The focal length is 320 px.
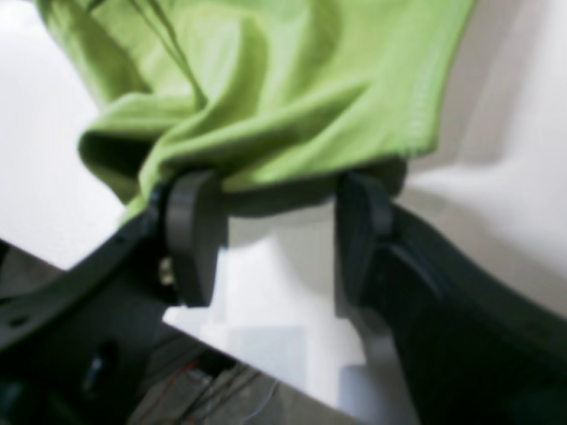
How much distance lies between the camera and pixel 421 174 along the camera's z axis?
0.351ft

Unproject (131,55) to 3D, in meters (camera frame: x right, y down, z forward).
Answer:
(-0.068, -0.070, 0.142)

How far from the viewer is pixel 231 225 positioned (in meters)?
0.136

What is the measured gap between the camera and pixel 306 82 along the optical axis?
0.376 feet

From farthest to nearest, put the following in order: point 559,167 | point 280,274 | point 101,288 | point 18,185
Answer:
point 18,185 > point 280,274 > point 559,167 > point 101,288

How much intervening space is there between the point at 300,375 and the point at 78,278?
0.322ft

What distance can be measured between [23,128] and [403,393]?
0.777 feet

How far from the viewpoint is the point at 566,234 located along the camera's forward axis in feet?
0.314

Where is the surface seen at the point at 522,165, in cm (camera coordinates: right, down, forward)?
(7.2, -1.4, 9.9)

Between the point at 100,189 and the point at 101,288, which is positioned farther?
the point at 100,189

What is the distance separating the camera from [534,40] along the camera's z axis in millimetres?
94

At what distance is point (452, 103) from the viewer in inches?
3.98

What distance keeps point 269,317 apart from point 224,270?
2.7cm

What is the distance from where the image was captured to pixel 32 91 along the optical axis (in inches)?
7.04

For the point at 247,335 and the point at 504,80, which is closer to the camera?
the point at 504,80

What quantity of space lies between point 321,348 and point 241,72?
109 millimetres

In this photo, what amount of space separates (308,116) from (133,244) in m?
0.068

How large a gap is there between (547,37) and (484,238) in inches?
2.37

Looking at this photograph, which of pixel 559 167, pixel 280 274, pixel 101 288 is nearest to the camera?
pixel 101 288

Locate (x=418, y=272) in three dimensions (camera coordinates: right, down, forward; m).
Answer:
(0.029, 0.013, 0.070)

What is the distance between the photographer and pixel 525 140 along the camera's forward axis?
98mm

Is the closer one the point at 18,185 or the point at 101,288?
the point at 101,288

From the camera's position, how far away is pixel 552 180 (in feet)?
0.315
